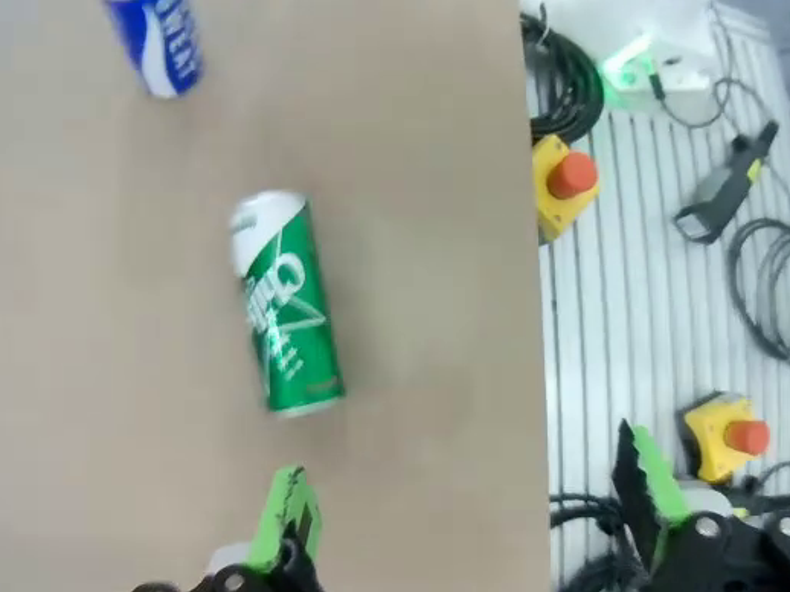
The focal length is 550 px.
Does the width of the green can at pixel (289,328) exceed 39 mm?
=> yes
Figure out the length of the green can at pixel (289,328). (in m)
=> 0.135 m
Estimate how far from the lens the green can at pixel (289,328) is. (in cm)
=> 31.8 cm
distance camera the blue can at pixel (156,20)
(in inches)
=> 10.4 in
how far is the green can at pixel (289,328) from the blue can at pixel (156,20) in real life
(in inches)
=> 8.0 in
